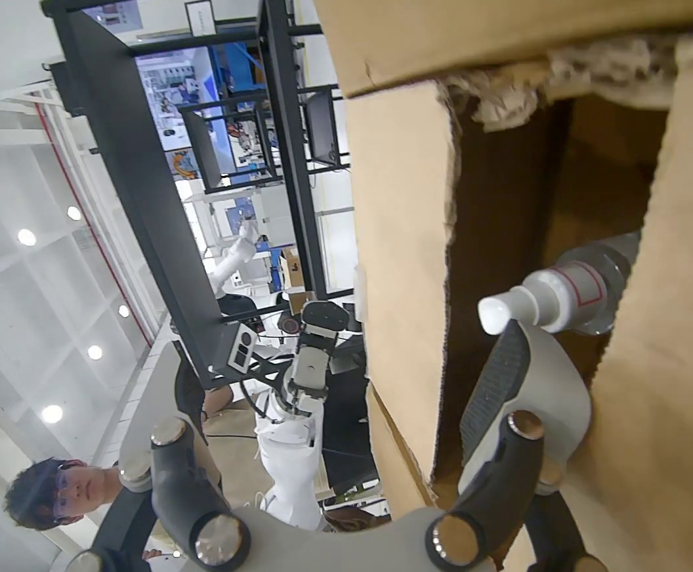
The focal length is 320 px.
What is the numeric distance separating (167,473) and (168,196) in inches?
34.64

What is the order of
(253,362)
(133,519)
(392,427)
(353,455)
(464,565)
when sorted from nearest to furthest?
(464,565) → (133,519) → (392,427) → (253,362) → (353,455)

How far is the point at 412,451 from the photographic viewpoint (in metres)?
0.22

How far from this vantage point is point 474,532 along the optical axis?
0.05 metres

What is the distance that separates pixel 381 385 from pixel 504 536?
21.3cm

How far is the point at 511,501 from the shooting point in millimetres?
59

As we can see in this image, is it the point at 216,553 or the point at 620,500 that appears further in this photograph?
the point at 620,500

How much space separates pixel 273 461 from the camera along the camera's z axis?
1.636 ft

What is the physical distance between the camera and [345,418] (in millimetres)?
869

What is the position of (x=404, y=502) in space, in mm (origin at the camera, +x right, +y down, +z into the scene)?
(45, 174, 236)

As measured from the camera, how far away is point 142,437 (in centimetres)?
7.9

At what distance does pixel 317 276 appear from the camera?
0.75 metres

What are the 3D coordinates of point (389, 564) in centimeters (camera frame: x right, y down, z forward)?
(0.7, 5.0, 5.1)

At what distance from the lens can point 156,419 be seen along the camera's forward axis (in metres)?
0.08

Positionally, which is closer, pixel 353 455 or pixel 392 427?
pixel 392 427

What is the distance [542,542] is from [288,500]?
57.8cm

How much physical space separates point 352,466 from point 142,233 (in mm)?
737
